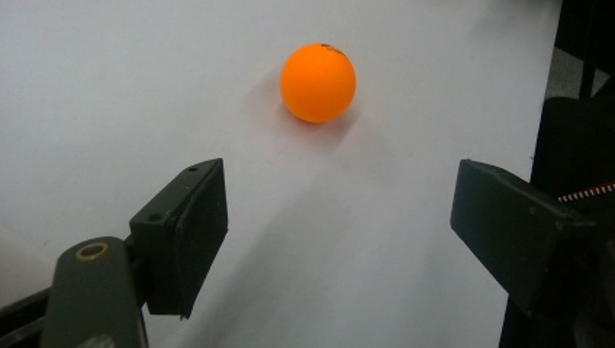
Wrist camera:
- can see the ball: Yes
